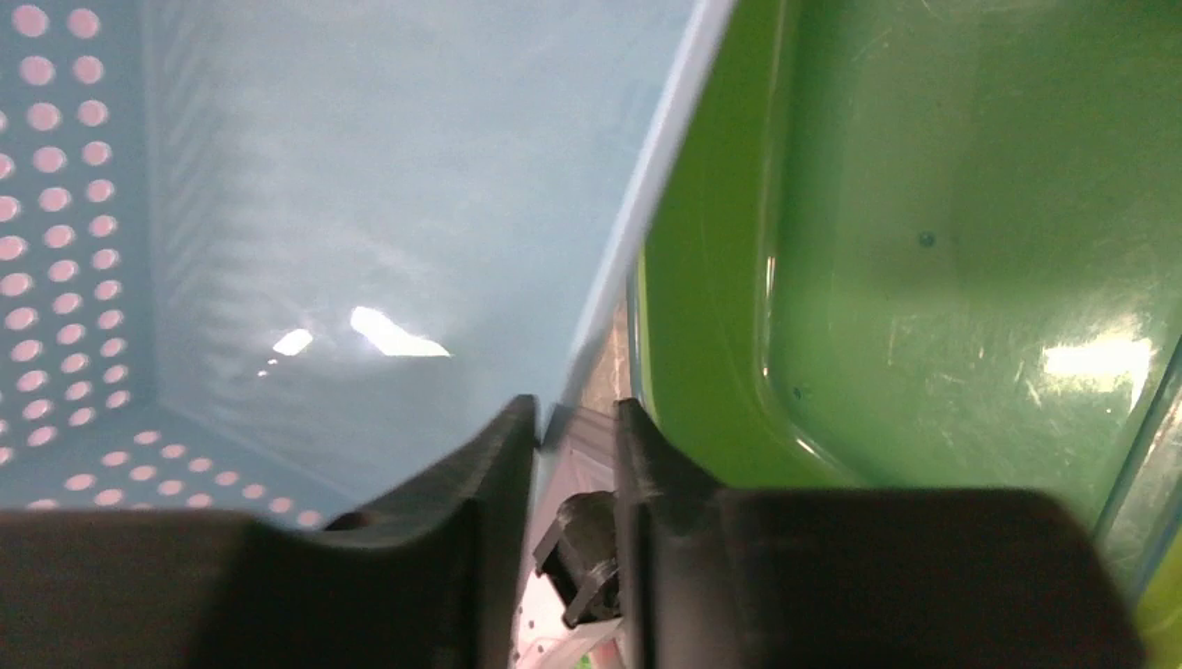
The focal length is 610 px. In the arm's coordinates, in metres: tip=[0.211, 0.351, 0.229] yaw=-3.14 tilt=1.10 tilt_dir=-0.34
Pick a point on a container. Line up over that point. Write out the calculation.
Container: at (331, 188)
Going straight down, the gripper lands at: (1072, 239)
Error right in the picture ≈ -0.112 m
Error up in the picture ≈ 0.028 m
Picture right, in the arm's axes = (cos(yaw), sin(yaw)) = (cos(-3.14), sin(-3.14)) = (-1.000, -0.002)
Picture up, in the arm's axes = (-sin(yaw), cos(yaw)) = (0.002, -1.000)
Move = error right × picture right + error up × picture up = -0.112 × (-1.000, -0.002) + 0.028 × (0.002, -1.000) = (0.112, -0.028) m
New position = tip + move = (0.211, 0.351) + (0.112, -0.028) = (0.323, 0.323) m
Length of the move = √(0.112² + (-0.028)²) = 0.115 m
Lined up before moving (within 0.02 m)? 0.115 ≥ 0.02, so no
